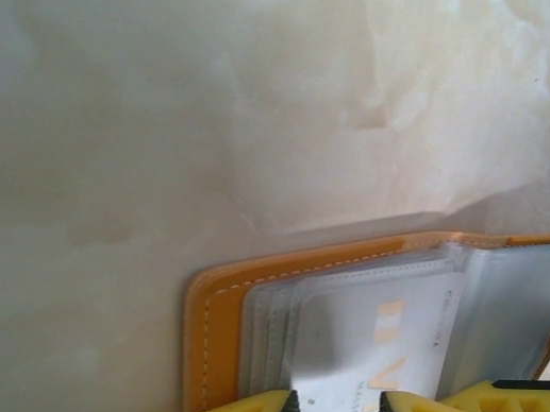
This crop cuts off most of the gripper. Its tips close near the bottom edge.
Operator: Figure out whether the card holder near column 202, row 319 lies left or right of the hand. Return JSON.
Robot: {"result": "left"}
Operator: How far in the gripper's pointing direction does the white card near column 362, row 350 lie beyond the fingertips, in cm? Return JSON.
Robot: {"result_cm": 1.1}
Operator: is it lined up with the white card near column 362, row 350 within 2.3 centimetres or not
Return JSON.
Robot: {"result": true}
